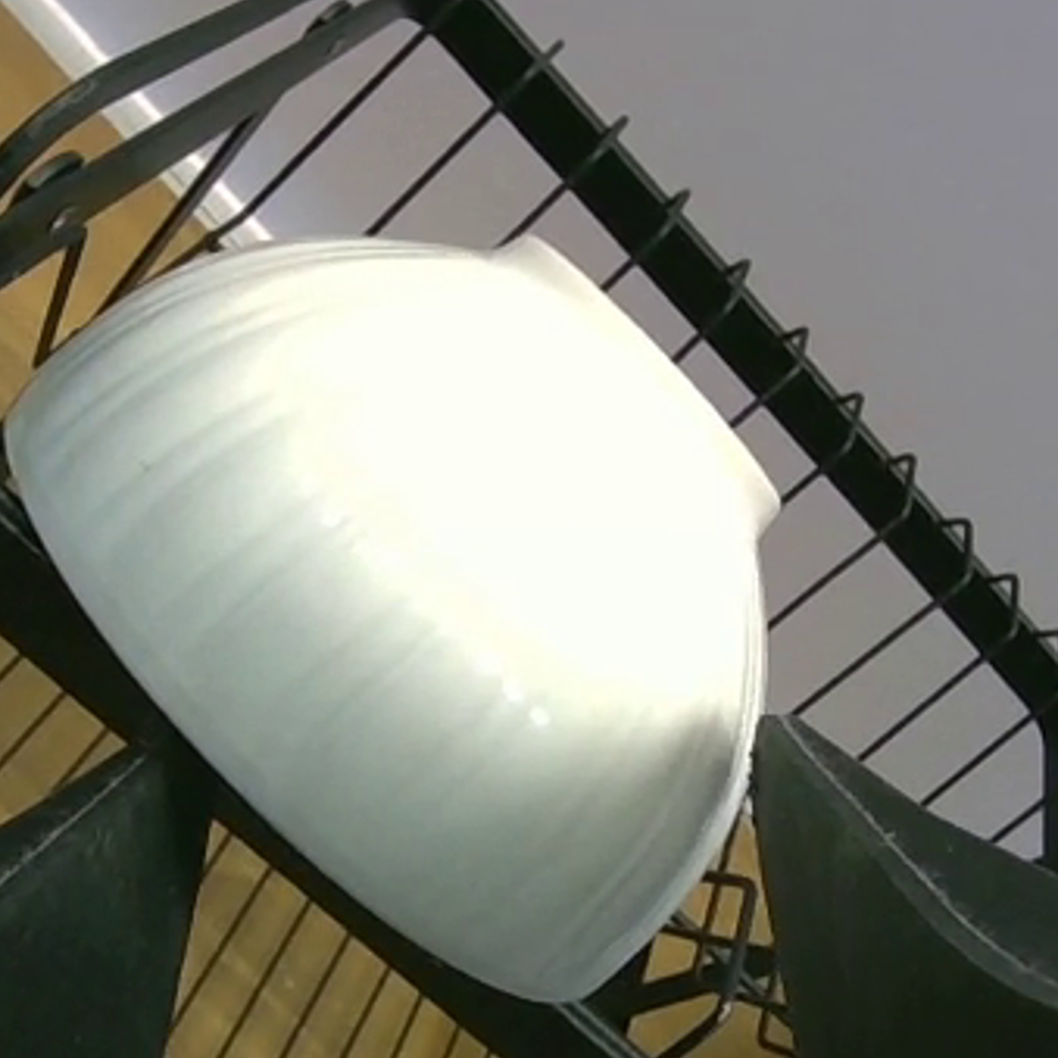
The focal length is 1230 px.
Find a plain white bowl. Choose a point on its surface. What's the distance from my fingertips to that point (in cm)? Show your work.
Where the fingertips would meet: at (476, 746), depth ≈ 14.9 cm
Plain white bowl: at (410, 563), depth ≈ 12.8 cm
Ahead = object depth - fingertip depth = 12.8 - 14.9 = -2.1 cm
Right of the fingertips ≈ -0.6 cm
Down from the fingertips ≈ -2.2 cm
Distance = √(ahead² + right² + down²) = √((-2.1)² + (-0.6)² + (-2.2)²) = 3.1 cm
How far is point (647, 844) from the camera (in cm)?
13.8
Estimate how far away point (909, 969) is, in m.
0.083
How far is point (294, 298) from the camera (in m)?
0.138
